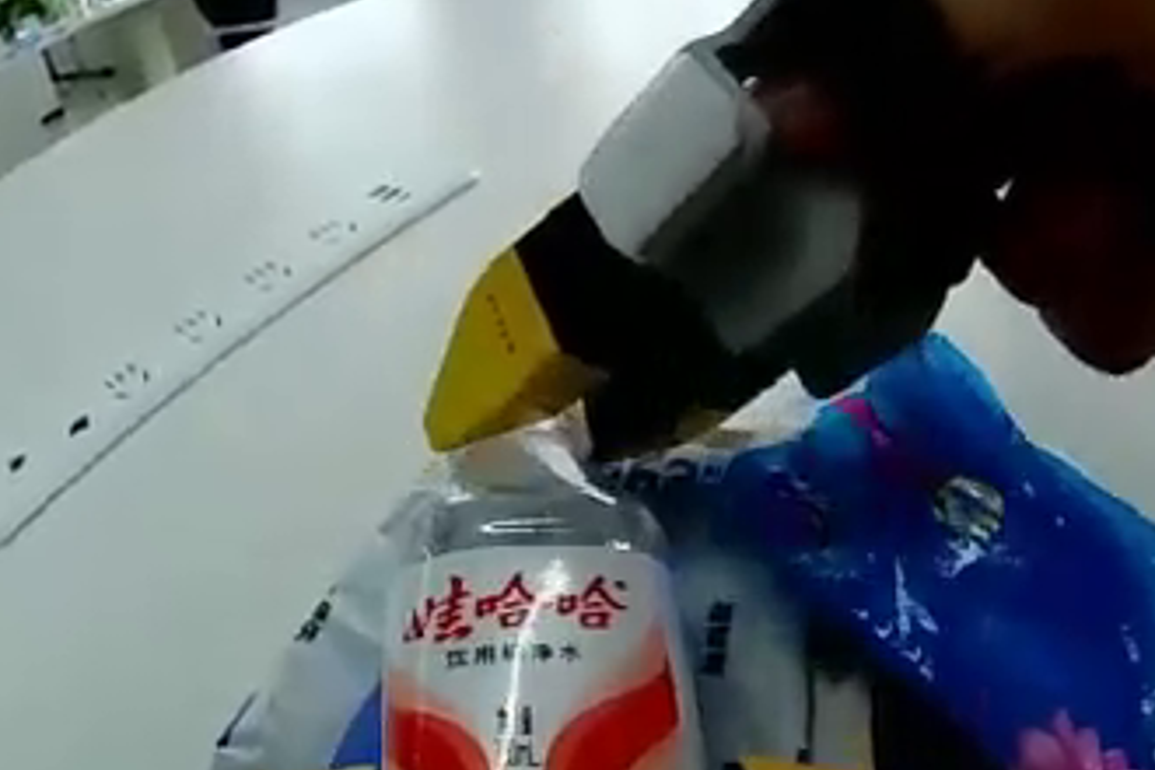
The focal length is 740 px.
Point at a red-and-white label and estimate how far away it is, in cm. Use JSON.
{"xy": [540, 694], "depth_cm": 9.5}
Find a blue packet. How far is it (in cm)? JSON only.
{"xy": [1090, 649], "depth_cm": 11.7}
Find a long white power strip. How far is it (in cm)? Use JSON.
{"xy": [57, 449], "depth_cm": 26.4}
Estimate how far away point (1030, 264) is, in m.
0.11
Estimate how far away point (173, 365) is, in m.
0.29
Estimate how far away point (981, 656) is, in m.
0.13
